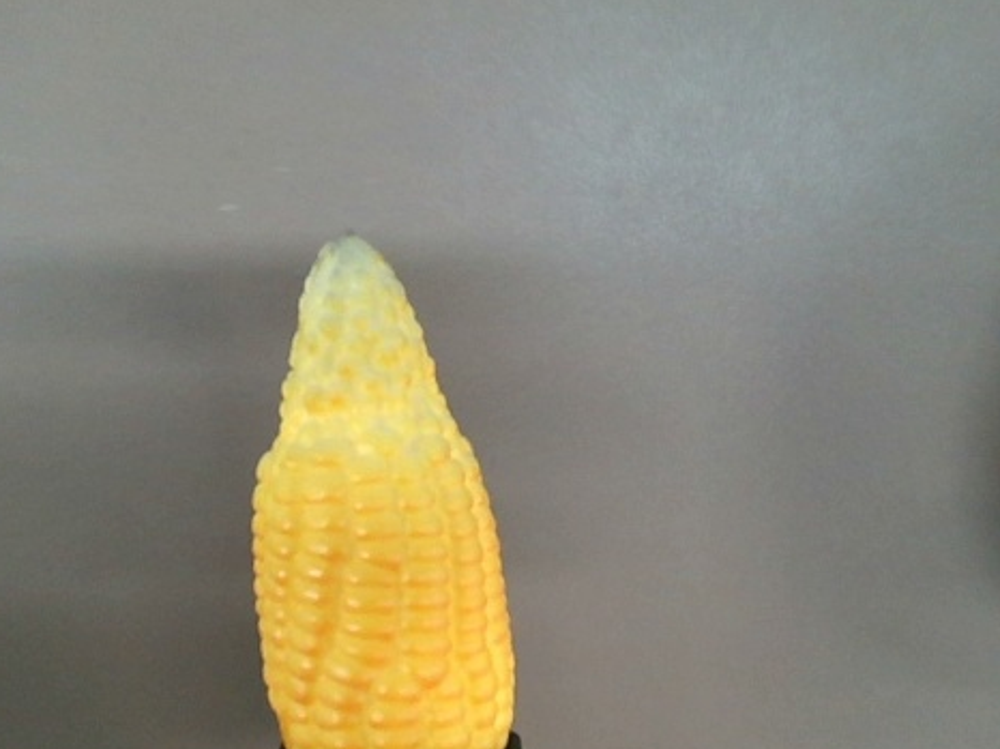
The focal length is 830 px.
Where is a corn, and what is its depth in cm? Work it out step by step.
Pixel: (389, 662)
Endpoints: (260, 621), (504, 600)
Size in the image = sqrt((504 - 260)^2 + (621 - 600)^2) = 245 px
Physical size: about 4.0 cm
Depth = focal length * physical size / size in the image = 830 * 4.0 / 245 = 13.6 cm
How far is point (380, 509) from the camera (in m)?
0.127
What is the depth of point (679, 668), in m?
0.336
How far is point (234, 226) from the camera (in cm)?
29.1
